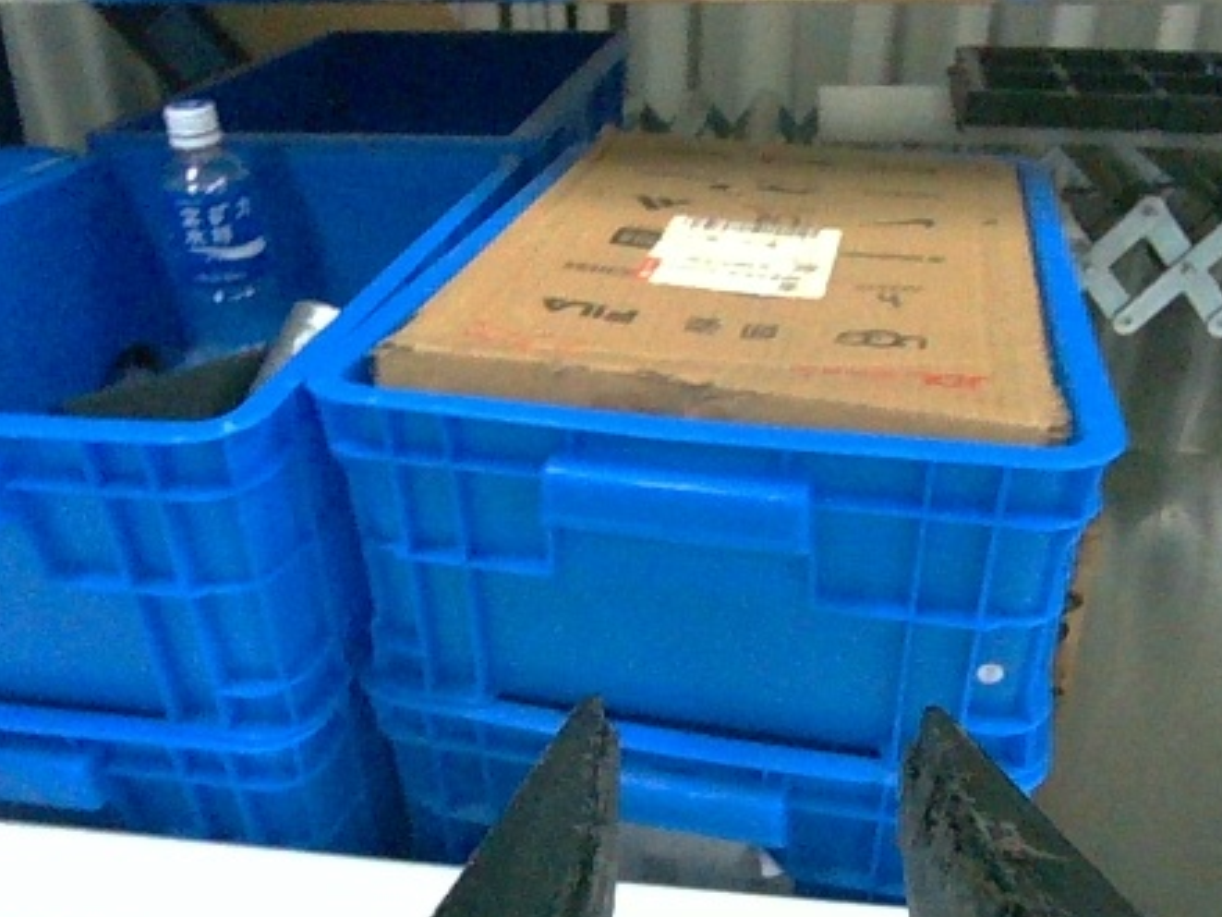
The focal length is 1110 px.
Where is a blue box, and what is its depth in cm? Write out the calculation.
Position in the image: (768, 585)
Opposite edges: (341, 462), (1100, 471)
Span in the image = sqrt((1100 - 341)^2 + (471 - 462)^2) = 759 px
Physical span: about 29.3 cm
Distance = focal length * physical span / span in the image = 1110 * 29.3 / 759 = 42.8 cm
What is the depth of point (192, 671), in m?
0.479
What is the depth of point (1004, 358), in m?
0.479
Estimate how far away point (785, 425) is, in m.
0.438
